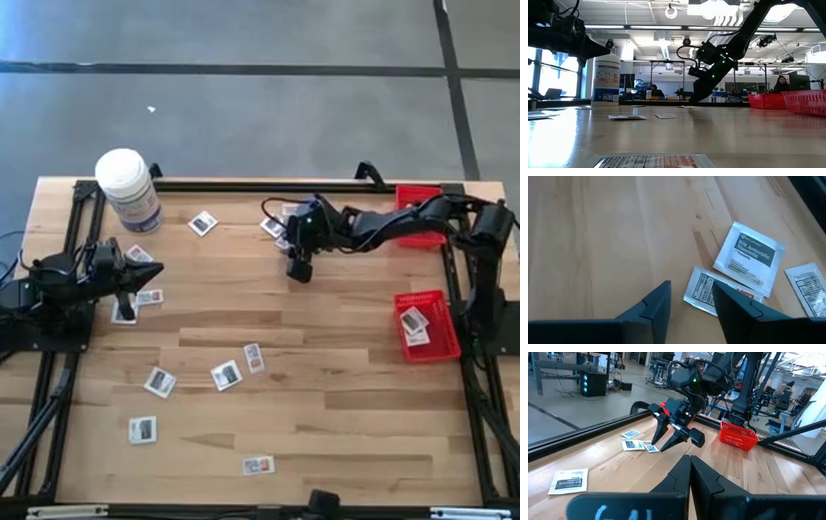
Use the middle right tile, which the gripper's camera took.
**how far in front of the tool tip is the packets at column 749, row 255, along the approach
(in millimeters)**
~37 millimeters

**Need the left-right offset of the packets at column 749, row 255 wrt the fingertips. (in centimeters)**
right by 5.6 centimeters

